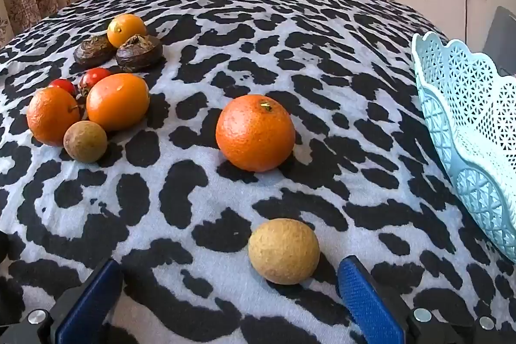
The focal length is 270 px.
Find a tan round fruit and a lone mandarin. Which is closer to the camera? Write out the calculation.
Tan round fruit: pixel (283, 257), depth ~ 9.2 cm
Lone mandarin: pixel (255, 132), depth ~ 11.8 cm
Depths: 9.2 < 11.8
Closer to the camera: tan round fruit
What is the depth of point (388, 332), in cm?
6.1
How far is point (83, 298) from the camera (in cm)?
7.5
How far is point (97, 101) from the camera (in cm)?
14.1
